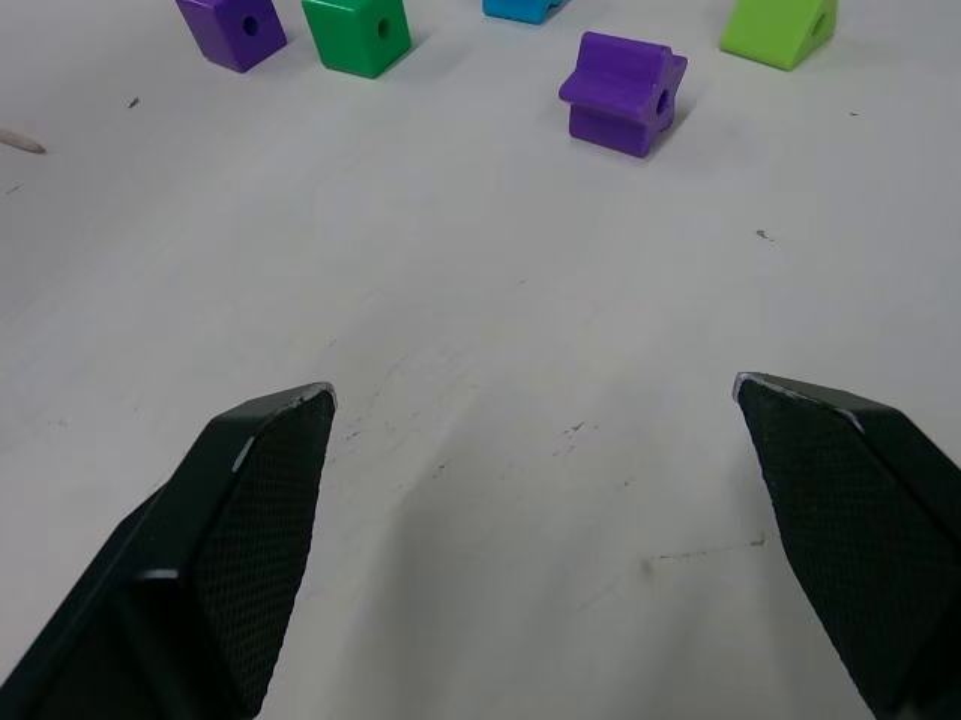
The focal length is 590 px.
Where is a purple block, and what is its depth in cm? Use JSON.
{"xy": [622, 86], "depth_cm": 17.3}
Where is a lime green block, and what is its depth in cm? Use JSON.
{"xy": [775, 33], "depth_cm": 19.7}
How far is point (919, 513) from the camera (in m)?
0.061
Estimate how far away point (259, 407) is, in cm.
8.2
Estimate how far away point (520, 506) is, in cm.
12.5
